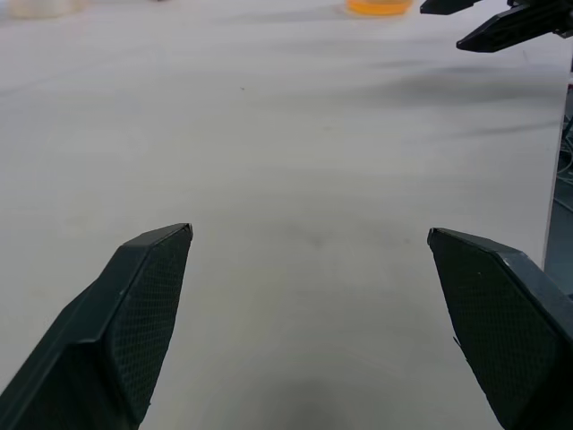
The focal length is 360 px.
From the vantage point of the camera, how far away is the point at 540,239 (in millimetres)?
163

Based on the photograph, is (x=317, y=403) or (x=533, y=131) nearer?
(x=317, y=403)

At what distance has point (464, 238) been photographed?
0.09 m

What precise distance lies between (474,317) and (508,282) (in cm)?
1.4

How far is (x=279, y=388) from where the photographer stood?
8.7cm

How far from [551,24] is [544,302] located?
0.28m

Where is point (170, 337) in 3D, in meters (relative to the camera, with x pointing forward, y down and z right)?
(0.080, 0.027, -0.026)

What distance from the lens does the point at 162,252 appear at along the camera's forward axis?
0.08 metres

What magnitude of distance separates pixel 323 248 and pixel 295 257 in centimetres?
1.4

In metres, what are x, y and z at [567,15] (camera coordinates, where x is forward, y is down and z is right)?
(0.243, -0.141, 0.196)

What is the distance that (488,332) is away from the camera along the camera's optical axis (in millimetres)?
72

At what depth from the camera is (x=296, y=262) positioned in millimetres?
149

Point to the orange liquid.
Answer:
(380,6)

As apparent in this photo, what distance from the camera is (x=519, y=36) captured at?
260 mm

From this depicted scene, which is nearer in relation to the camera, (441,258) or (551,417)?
(551,417)

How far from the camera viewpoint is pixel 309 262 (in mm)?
149

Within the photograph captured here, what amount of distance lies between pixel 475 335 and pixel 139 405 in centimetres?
7.0

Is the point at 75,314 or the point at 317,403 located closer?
the point at 75,314
